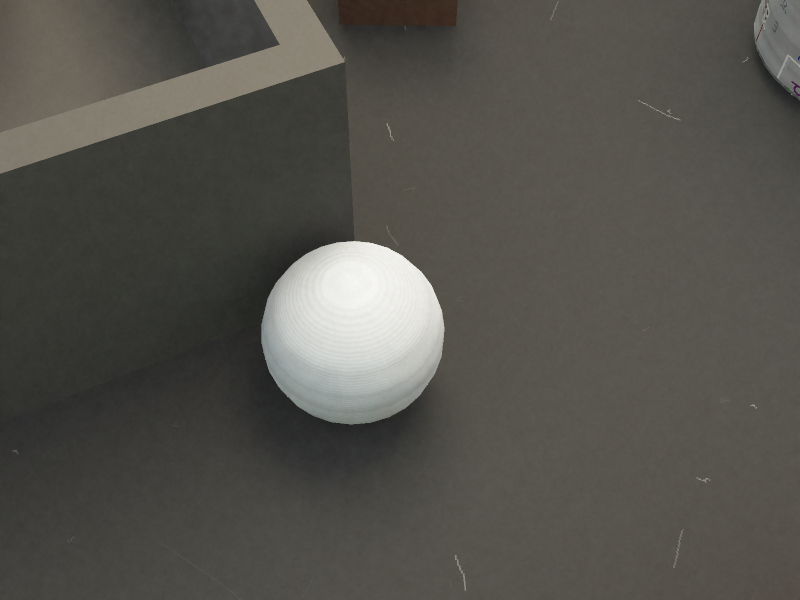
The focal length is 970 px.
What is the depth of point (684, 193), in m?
0.26
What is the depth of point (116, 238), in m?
0.19
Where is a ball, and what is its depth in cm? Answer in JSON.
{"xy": [352, 332], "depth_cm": 19.2}
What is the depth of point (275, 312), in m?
0.20
